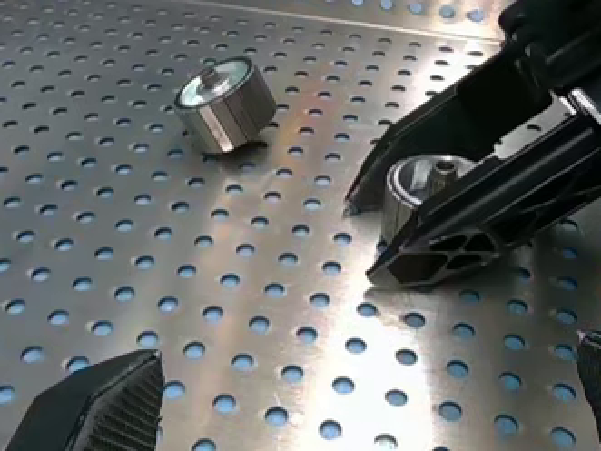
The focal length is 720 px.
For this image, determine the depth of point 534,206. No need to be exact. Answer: 0.21 m
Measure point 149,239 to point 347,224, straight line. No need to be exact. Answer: 0.07 m
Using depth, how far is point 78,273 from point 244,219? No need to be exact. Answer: 0.06 m
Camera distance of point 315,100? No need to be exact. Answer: 0.32 m
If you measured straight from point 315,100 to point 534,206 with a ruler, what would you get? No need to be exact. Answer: 0.13 m
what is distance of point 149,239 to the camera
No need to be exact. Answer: 0.25 m
